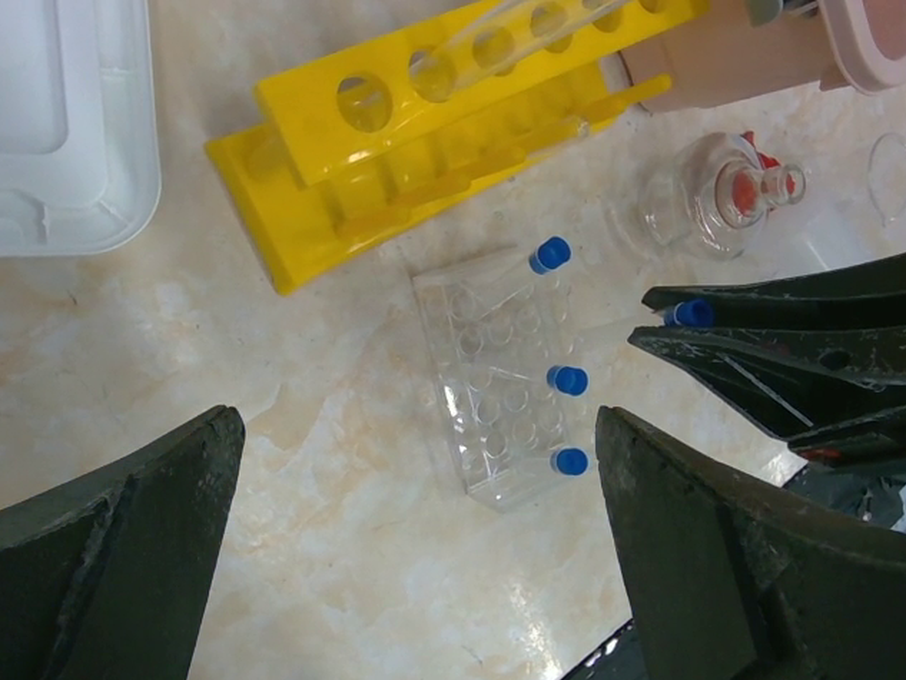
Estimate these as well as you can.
<question>Panning a tight window horizontally from the white lid @ (x=3, y=168) toward the blue cap @ (x=551, y=256): is that a pan to the left or right? Answer in JSON.</question>
<answer>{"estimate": "right"}</answer>
<question>If the gripper swept sideways toward the white lid @ (x=3, y=168), which of its sides, left or right, would the gripper reach first, as seen from the camera? Answer in JSON.</question>
<answer>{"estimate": "right"}</answer>
